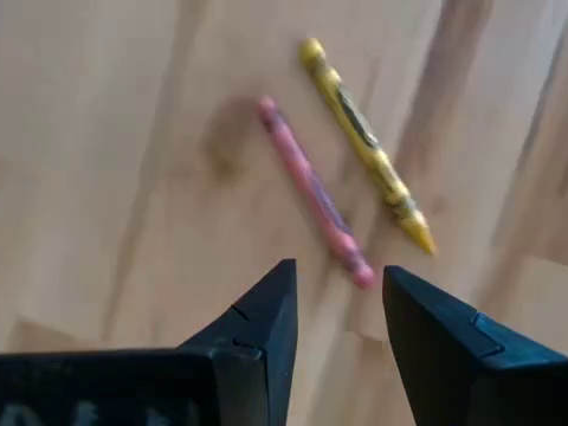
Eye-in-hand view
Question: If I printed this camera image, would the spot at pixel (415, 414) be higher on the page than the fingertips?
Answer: No.

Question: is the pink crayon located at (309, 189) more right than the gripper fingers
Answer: no

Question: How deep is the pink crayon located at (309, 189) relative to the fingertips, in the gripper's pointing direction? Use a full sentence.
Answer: The gripper's remaining advance to be level with the pink crayon located at (309, 189) is 4.7cm.

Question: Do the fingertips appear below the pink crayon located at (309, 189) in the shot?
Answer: Yes.

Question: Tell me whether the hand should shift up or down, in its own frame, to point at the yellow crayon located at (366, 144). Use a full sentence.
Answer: To aim directly at the yellow crayon located at (366, 144), the end effector must shift, in its own frame, up.

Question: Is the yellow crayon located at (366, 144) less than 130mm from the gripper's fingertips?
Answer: yes

